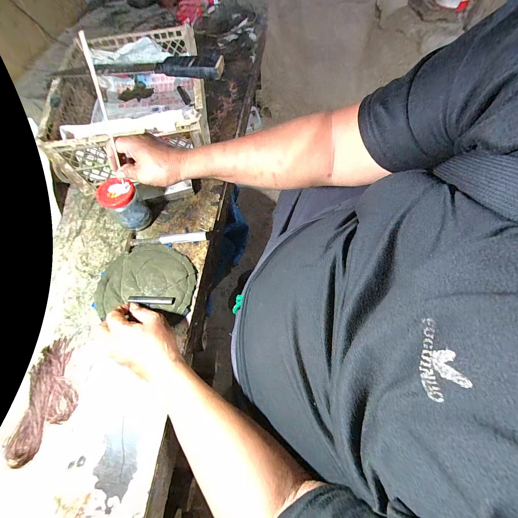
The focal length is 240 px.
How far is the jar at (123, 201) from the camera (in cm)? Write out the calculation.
Endpoints: (107, 179), (140, 230)
Actual size: about 12.0 cm
Size in the image = sqrt((140 - 107)^2 + (230 - 179)^2) = 61 px
Depth = focal length * actual size / size in the image = 240 * 12.0 / 61 = 47.2 cm
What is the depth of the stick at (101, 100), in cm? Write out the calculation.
Endpoints: (80, 30), (120, 167)
Actual size: about 20.2 cm
Size in the image = sqrt((120 - 80)^2 + (167 - 30)^2) = 143 px
Depth = focal length * actual size / size in the image = 240 * 20.2 / 143 = 33.9 cm
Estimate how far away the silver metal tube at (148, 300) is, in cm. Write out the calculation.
Endpoints: (127, 300), (174, 301)
Actual size: about 8.4 cm
Size in the image = sqrt((174 - 127)^2 + (301 - 300)^2) = 47 px
Depth = focal length * actual size / size in the image = 240 * 8.4 / 47 = 42.9 cm
